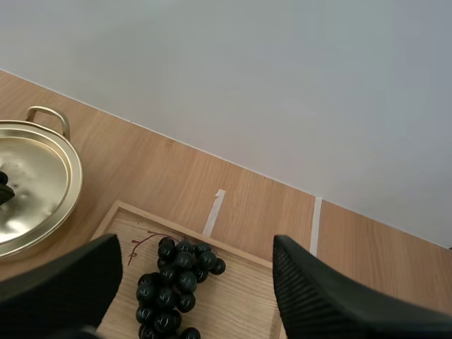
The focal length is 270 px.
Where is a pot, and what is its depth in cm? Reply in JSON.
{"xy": [39, 162], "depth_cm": 31.7}
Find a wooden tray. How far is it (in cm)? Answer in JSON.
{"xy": [236, 306], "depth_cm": 34.3}
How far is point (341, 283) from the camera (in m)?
0.073
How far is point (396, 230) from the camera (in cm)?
48.5
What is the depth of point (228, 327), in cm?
32.8
